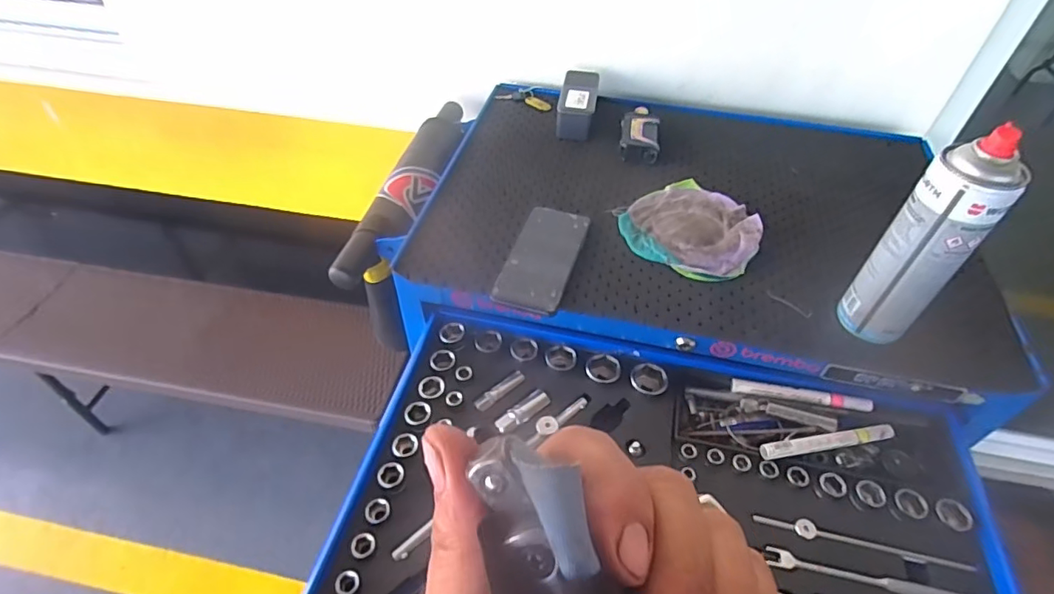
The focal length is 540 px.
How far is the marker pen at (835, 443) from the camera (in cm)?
55.8
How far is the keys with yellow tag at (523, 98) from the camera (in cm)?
89.1
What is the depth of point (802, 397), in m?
0.589
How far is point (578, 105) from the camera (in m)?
0.805
